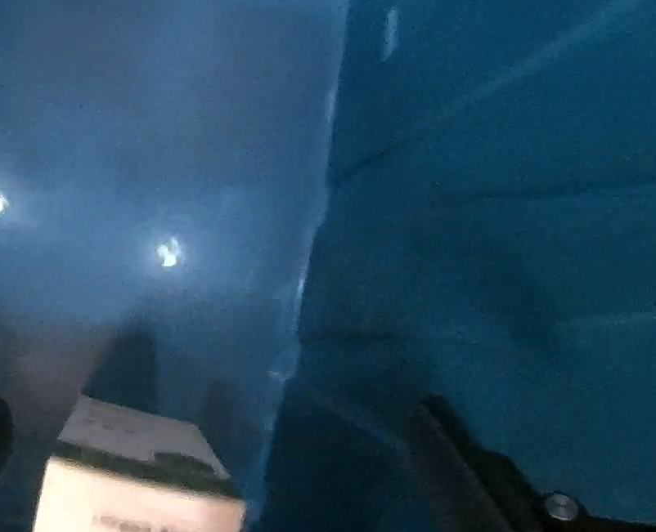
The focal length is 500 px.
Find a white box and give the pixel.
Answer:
[137, 502]

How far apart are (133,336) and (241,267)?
8.2 centimetres

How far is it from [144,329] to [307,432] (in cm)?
11.9

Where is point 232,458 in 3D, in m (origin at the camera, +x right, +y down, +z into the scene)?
(-0.058, 0.127, 0.310)

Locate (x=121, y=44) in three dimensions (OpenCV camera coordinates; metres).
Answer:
(-0.136, -0.155, 0.304)

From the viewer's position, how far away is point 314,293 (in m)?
0.320

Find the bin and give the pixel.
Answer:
(547,107)

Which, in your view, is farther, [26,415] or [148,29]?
[148,29]

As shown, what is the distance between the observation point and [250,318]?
32.4 cm

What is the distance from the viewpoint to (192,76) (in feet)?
1.054

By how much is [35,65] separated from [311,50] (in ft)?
0.658

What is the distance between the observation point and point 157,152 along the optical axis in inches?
12.16

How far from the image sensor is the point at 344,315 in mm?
279

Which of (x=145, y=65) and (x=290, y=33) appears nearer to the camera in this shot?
(x=145, y=65)

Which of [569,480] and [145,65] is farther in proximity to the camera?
[145,65]

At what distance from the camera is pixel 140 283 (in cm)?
29.8

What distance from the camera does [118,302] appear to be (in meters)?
0.292

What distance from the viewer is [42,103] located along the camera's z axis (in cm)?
28.1

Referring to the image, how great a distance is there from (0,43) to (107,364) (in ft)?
0.773
